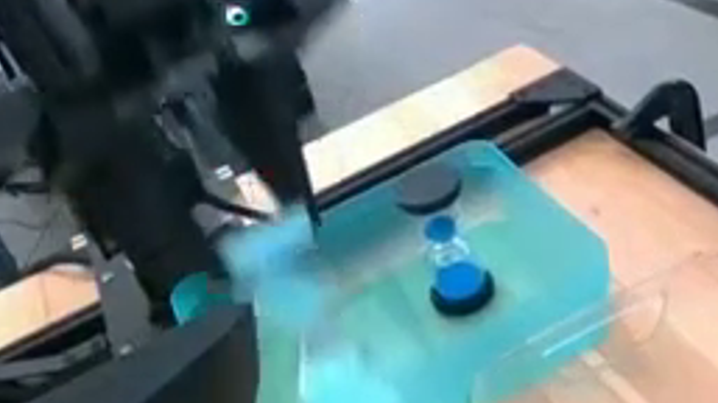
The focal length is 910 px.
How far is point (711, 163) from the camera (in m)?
0.683
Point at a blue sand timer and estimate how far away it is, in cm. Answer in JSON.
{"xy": [459, 275], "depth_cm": 63.9}
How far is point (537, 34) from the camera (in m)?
2.792
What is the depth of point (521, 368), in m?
0.562
